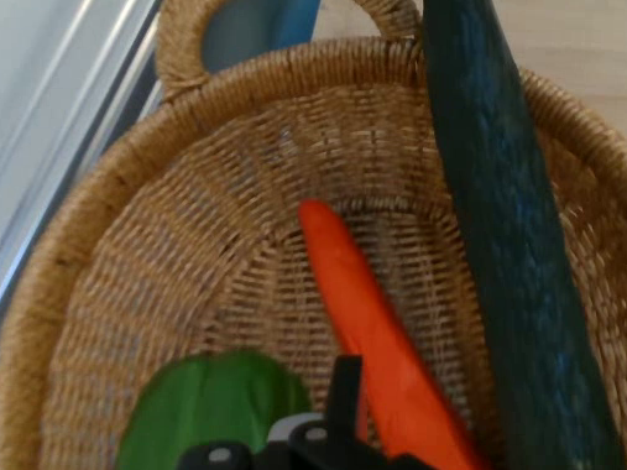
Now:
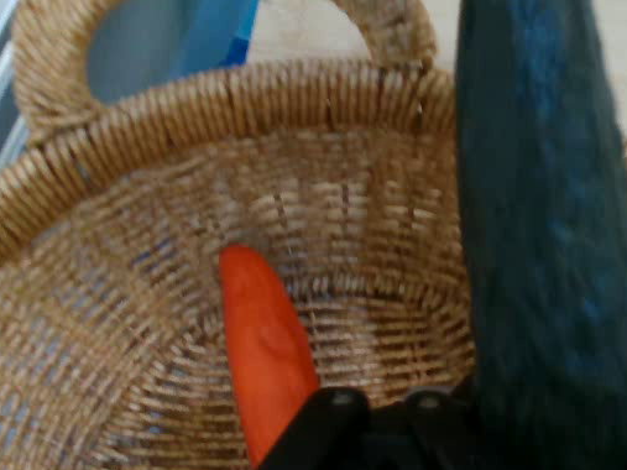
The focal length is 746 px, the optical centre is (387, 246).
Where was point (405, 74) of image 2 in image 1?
[402, 44]
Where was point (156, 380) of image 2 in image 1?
[242, 272]
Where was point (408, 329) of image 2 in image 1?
[419, 233]
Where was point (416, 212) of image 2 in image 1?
[423, 149]
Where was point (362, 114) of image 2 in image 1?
[377, 74]
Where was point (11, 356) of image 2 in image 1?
[146, 250]
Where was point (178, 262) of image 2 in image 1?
[258, 190]
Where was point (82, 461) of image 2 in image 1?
[192, 327]
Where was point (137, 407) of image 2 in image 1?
[229, 290]
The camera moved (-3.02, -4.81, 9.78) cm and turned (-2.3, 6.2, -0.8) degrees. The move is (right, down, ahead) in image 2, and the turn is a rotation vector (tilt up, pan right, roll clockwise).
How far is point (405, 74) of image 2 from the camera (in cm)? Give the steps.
Same point in image 1: (402, 44)
Lens distortion: small
Without the rotation = (402, 44) rotated by (2.3, -6.2, 0.8) degrees = (324, 10)
Parallax in x = 324 - 405 = -81 px
Pixels from centre = 324 - 387 = -63 px
Depth = (focal length × move right - pixels from centre × move ahead) / parallax = (746 × (-3.02) - (-63) × 9.78) / (-81) = (-2252.92 - (-616.14)) / (-81) = -1636.78 / (-81) = 20.2 cm
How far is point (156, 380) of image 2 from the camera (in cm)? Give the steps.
Same point in image 1: (242, 272)
Lens distortion: small
Without the rotation = (242, 272) rotated by (2.3, -6.2, 0.8) degrees = (156, 240)
Parallax in y = 240 - 380 = -140 px
Pixels from centre = 240 - 246 = -6 px
Depth = (focal length × move down - pixels from centre × move ahead) / parallax = (746 × (-4.81) - (-6) × 9.78) / (-140) = (-3588.26 - (-58.68)) / (-140) = -3529.58 / (-140) = 25.2 cm
